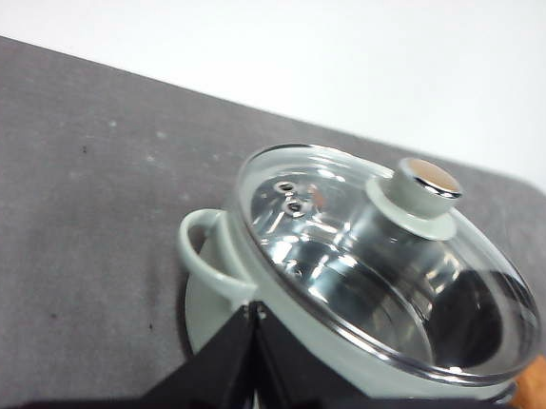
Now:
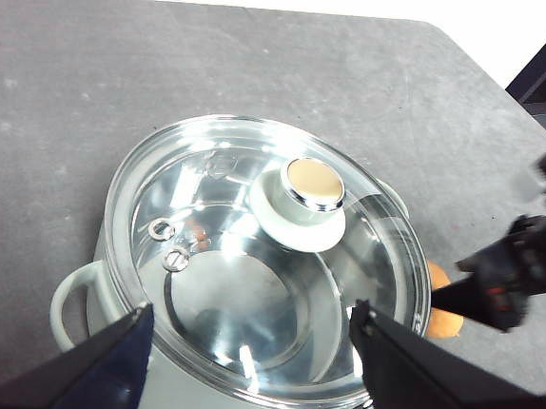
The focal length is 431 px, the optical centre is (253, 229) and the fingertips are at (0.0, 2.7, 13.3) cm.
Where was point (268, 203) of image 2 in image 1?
[386, 197]
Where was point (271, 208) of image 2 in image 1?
[389, 201]
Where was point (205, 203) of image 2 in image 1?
[310, 237]
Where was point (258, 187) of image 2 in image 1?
[375, 186]
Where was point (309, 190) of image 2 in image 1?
[428, 180]
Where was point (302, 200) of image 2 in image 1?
[422, 183]
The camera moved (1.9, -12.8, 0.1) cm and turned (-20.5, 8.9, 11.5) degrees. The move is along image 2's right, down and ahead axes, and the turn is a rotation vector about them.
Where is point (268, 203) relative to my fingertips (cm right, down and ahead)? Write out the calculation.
Same point in image 1: (386, 197)
Lens distortion: small
With the camera's turn undone = (386, 197) rotated by (20.5, -8.9, -11.5) degrees = (299, 13)
Disparity in y = 13 - 203 = -190 px
Pixels from centre = 13 - 229 = -216 px
Depth = (focal length * move down - pixels from centre * move ahead) / disparity = (431 * (-12.8) - (-216) * 0.1) / (-190) = (-5516.8 - (-21.6)) / (-190) = -5495.2 / (-190) = 28.9 cm
Right of the camera = (x - centre x) * depth / focal length = (268 - 253) * 28.9 / 431 = 1.0 cm
Down from the camera = (y - centre y) * depth / focal length = (203 - 229) * 28.9 / 431 = -1.7 cm
Offset = (right, down, depth) - fingertips = (1.0, -1.7, 28.9) - (0.0, 2.7, 13.3) = (1.0, -4.4, 15.6) cm
Would the fingertips close on that exact spot? no
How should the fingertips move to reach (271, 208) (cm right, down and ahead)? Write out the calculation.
Same point in image 1: (389, 201)
Lens distortion: small
With the camera's turn undone = (389, 201) rotated by (20.5, -8.9, -11.5) degrees = (303, 17)
Disparity in y = 17 - 208 = -191 px
Pixels from centre = 17 - 229 = -212 px
Depth = (focal length * move down - pixels from centre * move ahead) / disparity = (431 * (-12.8) - (-212) * 0.1) / (-191) = (-5516.8 - (-21.2)) / (-191) = -5495.6 / (-191) = 28.8 cm
Right of the camera = (x - centre x) * depth / focal length = (271 - 253) * 28.8 / 431 = 1.2 cm
Down from the camera = (y - centre y) * depth / focal length = (208 - 229) * 28.8 / 431 = -1.4 cm
Offset = (right, down, depth) - fingertips = (1.2, -1.4, 28.8) - (0.0, 2.7, 13.3) = (1.2, -4.1, 15.5) cm
Would the fingertips close on that exact spot? no
